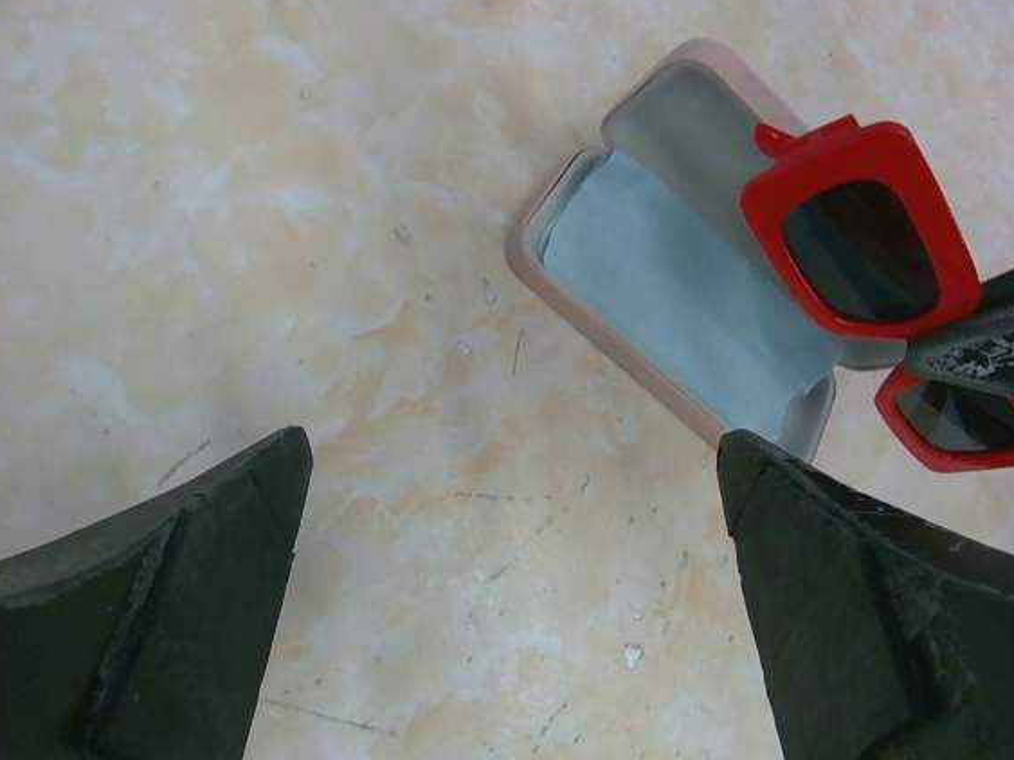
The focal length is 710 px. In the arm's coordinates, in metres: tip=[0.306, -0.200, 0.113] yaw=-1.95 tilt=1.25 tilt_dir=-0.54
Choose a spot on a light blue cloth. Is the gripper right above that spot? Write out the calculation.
Light blue cloth: pixel (627, 244)
Spot straight below the gripper: (390, 505)
Gap right in the image ≈ 0.095 m
Gap up in the image ≈ 0.115 m
Image right, in the arm's axes = (cos(yaw), sin(yaw)) = (cos(-1.95), sin(-1.95)) = (-0.370, -0.929)
Image up, in the arm's axes = (-sin(yaw), cos(yaw)) = (0.929, -0.370)
Move = gap right · image right + gap up · image up = 0.095 · (-0.370, -0.929) + 0.115 · (0.929, -0.370) = (0.072, -0.131) m
New position = tip + move = (0.306, -0.200) + (0.072, -0.131) = (0.378, -0.331) m
Distance to move = √(0.072² + (-0.131)²) = 0.149 m
Lined up (within 0.02 m)? 0.149 ≥ 0.02, so no
